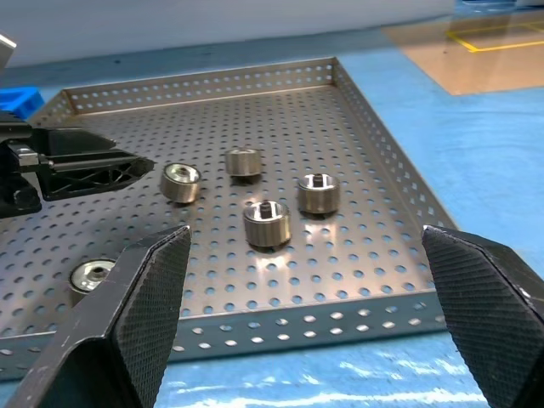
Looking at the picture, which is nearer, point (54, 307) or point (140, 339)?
point (140, 339)

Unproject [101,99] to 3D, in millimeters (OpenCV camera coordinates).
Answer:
(-237, -156, 485)

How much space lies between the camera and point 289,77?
0.486m

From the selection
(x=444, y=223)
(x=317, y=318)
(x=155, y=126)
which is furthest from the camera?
(x=155, y=126)

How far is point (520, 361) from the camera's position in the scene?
6.2cm

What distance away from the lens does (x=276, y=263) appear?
242 mm

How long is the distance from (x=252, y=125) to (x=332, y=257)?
0.760 feet

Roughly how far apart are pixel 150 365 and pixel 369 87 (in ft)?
1.579

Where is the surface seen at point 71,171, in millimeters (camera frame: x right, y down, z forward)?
(-121, -22, 209)

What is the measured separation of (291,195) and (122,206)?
0.516 feet

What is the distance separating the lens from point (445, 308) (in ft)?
0.294

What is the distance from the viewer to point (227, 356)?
192mm

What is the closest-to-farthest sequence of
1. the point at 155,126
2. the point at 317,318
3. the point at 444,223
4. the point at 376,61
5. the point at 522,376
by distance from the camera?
the point at 522,376 < the point at 317,318 < the point at 444,223 < the point at 155,126 < the point at 376,61

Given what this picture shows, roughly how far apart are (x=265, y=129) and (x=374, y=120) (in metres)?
0.130

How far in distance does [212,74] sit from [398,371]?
0.433 m

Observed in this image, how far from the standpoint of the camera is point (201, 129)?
421 mm

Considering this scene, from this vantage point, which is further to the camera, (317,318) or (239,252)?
(239,252)

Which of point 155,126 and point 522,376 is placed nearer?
point 522,376

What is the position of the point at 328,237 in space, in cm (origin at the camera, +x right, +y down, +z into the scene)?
(5.0, 2.4, 25.7)

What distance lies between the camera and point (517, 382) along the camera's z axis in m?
0.063

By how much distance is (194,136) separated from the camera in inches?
16.06

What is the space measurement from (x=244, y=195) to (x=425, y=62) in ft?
1.350

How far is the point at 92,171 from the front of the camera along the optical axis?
22.0 centimetres
